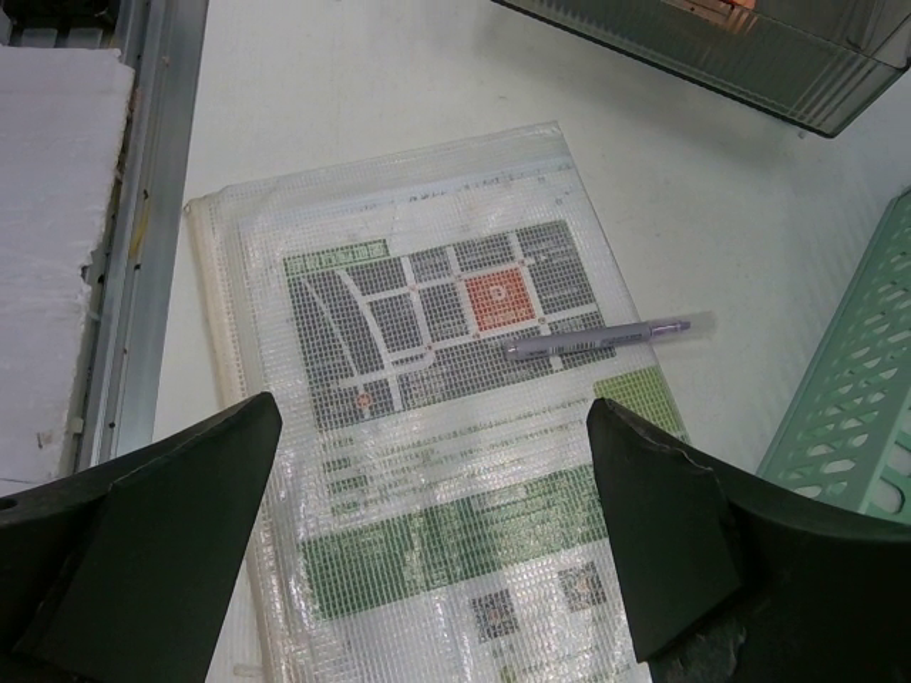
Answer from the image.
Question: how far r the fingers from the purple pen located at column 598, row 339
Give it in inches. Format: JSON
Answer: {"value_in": 7.1}

